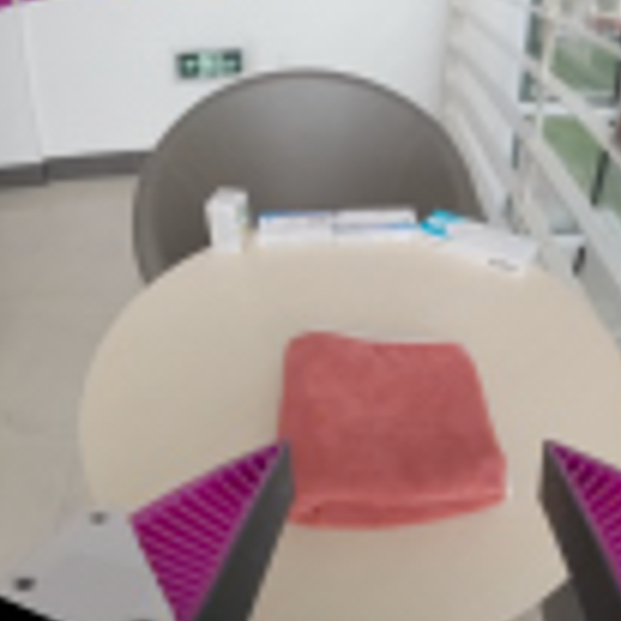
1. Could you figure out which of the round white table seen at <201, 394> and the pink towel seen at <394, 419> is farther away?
The round white table
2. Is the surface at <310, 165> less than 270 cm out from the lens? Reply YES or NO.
YES
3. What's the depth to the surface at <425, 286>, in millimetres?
642 mm
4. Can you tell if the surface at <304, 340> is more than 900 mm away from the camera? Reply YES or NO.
NO
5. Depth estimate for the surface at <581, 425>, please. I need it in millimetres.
454 mm
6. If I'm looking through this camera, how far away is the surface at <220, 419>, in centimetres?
50.7 cm
